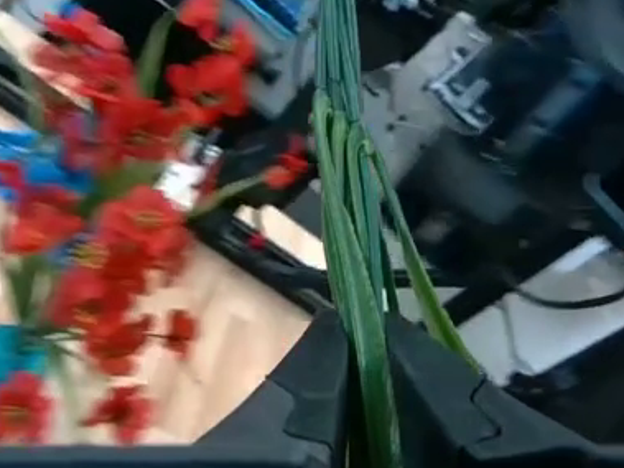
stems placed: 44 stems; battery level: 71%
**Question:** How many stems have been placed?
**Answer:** 44 stems have been placed.

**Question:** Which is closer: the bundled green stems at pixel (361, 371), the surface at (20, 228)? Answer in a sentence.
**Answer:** It looks like the bundled green stems at pixel (361, 371) is nearer.

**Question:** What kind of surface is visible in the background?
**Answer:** There is a pale, wood-like surface with dark equipment around it.

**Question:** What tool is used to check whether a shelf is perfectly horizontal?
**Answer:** A spirit level

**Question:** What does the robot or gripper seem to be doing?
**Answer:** Handling artificial-looking flowers or stems

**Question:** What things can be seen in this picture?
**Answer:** Red flowers, long green stems, dark gripper fingers, a cable and some blurry dark equipment are in view.

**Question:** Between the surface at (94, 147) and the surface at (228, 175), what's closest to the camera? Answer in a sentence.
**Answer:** The surface at (94, 147) is in front.

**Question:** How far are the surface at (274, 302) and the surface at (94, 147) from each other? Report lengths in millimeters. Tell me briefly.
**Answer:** Looks like 533mm.

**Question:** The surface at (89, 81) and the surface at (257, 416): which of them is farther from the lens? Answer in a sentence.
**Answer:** The farther one is the surface at (89, 81).

